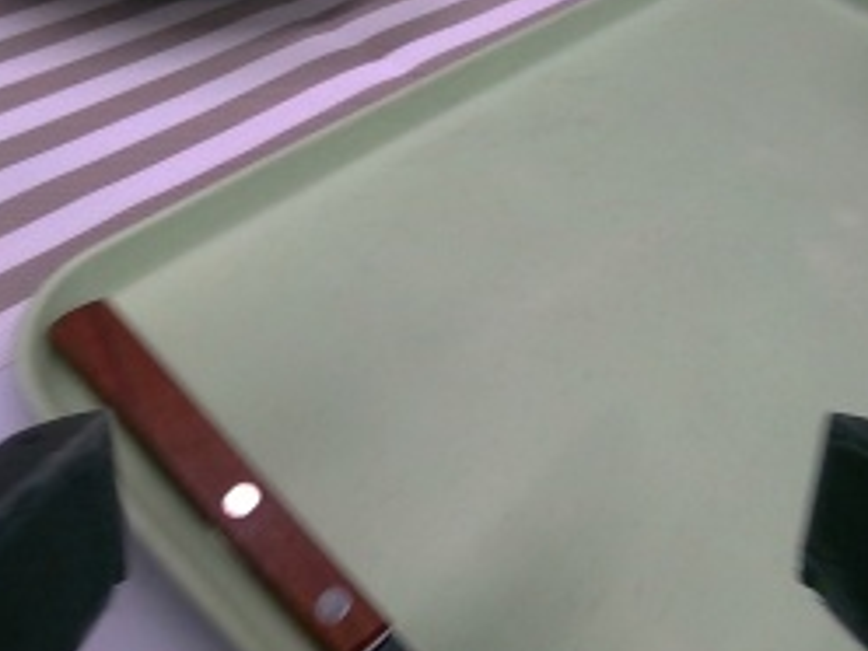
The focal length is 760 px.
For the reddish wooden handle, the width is 1.3 cm.
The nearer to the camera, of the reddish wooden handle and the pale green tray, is the reddish wooden handle.
